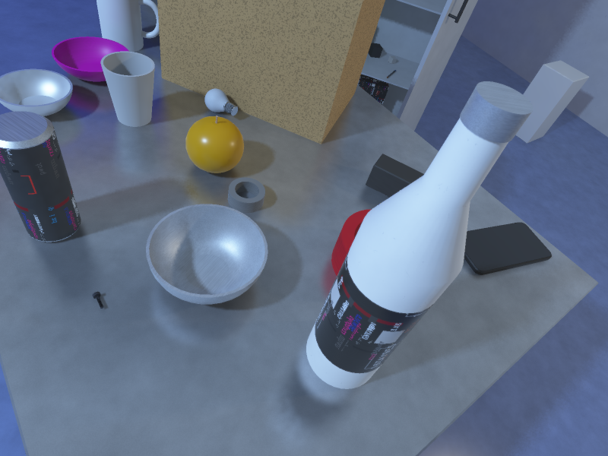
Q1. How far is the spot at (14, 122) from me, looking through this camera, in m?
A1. Approx. 0.355 meters.

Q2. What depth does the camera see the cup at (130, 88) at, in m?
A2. Approx. 0.539 meters.

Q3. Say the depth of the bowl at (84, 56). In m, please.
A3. Approx. 0.669 meters.

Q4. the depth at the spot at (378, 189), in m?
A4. Approx. 0.606 meters.

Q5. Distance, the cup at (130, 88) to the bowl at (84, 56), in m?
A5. Approx. 0.210 meters.

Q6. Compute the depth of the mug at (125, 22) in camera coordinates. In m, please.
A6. Approx. 0.686 meters.

